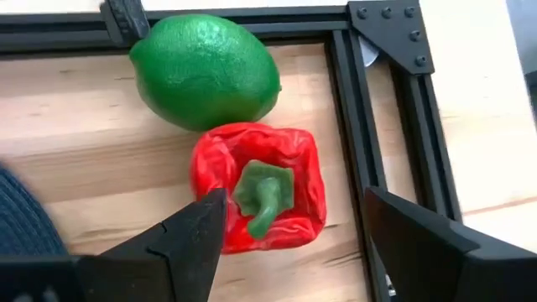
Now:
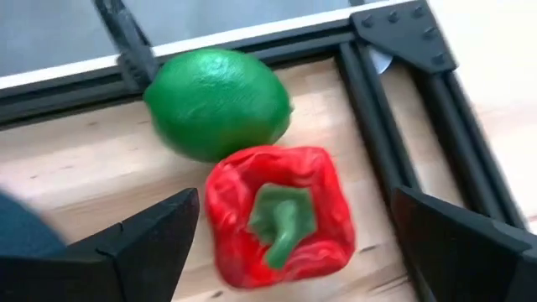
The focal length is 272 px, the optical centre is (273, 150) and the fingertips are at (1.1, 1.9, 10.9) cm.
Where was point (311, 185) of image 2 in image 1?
[295, 165]
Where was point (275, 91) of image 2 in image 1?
[268, 69]
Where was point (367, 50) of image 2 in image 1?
[358, 41]
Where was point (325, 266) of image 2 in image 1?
[297, 239]
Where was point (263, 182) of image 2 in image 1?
[251, 158]
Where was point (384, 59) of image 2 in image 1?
[372, 52]
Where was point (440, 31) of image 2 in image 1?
[425, 35]
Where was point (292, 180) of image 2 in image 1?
[278, 159]
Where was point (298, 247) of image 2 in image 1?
[276, 221]
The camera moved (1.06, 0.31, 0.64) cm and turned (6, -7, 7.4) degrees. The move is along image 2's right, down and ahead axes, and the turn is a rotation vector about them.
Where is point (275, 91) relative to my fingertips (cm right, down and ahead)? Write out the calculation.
In image 1: (268, 69)
Lens distortion: small
Without the rotation = (268, 69) rotated by (-6, 7, -7.4) degrees = (293, 98)
Shift in x = 293 - 275 = 18 px
Pixels from centre = 293 - 273 = 20 px
Depth = (focal length × move right - pixels from centre × move ahead) / shift = (272 × 1.06 - 20 × 0.64) / 18 = (288.32 - 12.8) / 18 = 275.52 / 18 = 15.3 cm
Right of the camera = (x - centre x) × depth / focal length = (275 - 273) × 15.3 / 272 = 0.1 cm
Down from the camera = (y - centre y) × depth / focal length = (91 - 150) × 15.3 / 272 = -3.3 cm
Offset = (right, down, depth) - fingertips = (0.1, -3.3, 15.3) - (1.1, 1.9, 10.9) = (-1.0, -5.2, 4.4) cm
Between the fingers? no
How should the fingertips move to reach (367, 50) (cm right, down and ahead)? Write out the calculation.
In image 1: (358, 41)
Lens distortion: small, but the shift is too small to rely on once the turn is undone
Estimated depth ≈ 20.5 cm
Right of the camera = (x - centre x) × depth / focal length = (367 - 273) × 20.5 / 272 = 7.1 cm
Down from the camera = (y - centre y) × depth / focal length = (50 - 150) × 20.5 / 272 = -7.5 cm
Offset = (right, down, depth) - fingertips = (7.1, -7.5, 20.5) - (1.1, 1.9, 10.9) = (6.0, -9.4, 9.6) cm
Between the fingers? no
